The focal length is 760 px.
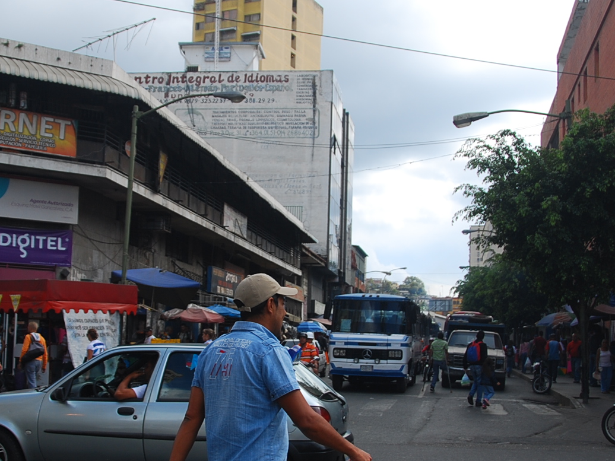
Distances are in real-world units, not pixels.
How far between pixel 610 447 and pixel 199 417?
1008 centimetres

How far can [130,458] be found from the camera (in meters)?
6.86

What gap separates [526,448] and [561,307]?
10694 millimetres

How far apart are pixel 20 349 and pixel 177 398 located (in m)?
10.7

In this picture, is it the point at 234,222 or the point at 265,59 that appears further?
the point at 265,59

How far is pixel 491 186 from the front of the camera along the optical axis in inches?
779

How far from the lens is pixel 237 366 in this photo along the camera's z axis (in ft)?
10.5

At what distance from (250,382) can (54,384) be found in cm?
472

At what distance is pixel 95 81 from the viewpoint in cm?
2207

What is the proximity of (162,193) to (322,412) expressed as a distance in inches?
820

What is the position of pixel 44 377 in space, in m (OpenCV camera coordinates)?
(-5.72, 3.19, 16.23)

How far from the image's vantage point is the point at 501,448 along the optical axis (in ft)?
36.9

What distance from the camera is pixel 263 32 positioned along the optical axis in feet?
260

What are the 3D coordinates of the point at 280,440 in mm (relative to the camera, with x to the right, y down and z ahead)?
(-118, 912, 3253)

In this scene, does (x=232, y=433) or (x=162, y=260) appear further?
(x=162, y=260)

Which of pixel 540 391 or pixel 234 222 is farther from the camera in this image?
pixel 234 222

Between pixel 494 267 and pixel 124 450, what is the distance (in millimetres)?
42367

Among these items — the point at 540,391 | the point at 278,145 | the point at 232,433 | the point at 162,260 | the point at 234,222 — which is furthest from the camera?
the point at 278,145

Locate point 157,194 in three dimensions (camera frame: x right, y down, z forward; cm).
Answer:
(-515, -120, 2605)

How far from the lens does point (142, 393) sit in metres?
7.03

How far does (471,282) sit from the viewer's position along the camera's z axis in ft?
197

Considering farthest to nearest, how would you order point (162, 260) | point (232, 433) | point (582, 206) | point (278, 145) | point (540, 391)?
1. point (278, 145)
2. point (162, 260)
3. point (540, 391)
4. point (582, 206)
5. point (232, 433)

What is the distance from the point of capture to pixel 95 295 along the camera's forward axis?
18.9 m
